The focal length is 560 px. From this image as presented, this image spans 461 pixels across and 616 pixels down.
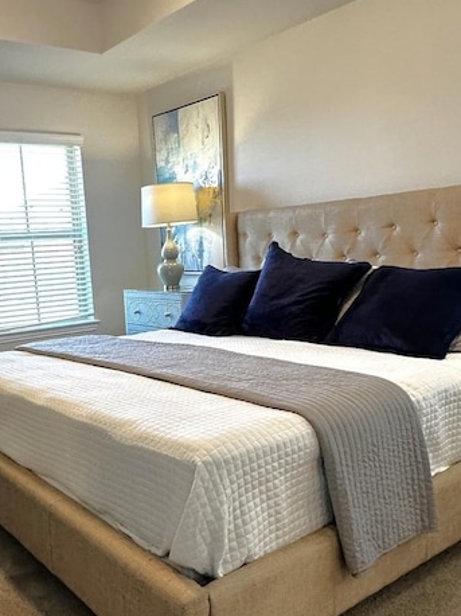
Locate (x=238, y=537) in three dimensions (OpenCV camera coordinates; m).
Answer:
(0.02, 0.57, 1.36)

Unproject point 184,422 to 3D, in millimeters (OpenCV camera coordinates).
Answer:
(-130, 320, 1523)

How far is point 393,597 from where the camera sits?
1.88 m

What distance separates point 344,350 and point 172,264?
1.87 metres

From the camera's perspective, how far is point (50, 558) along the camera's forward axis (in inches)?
67.8

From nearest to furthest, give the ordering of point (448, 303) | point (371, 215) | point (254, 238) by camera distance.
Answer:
point (448, 303) → point (371, 215) → point (254, 238)

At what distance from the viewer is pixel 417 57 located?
3167 millimetres

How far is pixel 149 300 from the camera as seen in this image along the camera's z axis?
4111mm

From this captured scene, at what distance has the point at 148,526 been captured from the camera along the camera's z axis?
1417mm

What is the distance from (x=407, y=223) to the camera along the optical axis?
3.10 metres

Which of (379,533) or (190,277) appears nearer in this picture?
(379,533)

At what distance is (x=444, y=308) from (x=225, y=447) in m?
1.43

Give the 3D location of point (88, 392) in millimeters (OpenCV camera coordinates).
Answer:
(-503, 297, 1900)

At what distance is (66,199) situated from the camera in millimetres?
4552

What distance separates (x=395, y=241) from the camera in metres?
3.14

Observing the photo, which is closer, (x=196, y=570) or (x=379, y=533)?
(x=196, y=570)

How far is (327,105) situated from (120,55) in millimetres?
1415

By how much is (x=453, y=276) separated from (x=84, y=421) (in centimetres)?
171

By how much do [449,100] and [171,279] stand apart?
2.02 meters

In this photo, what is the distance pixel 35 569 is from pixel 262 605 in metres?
1.05

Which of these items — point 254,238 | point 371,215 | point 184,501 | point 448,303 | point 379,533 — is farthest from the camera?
point 254,238

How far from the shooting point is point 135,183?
4.95 metres

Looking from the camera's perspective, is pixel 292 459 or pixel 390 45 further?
pixel 390 45
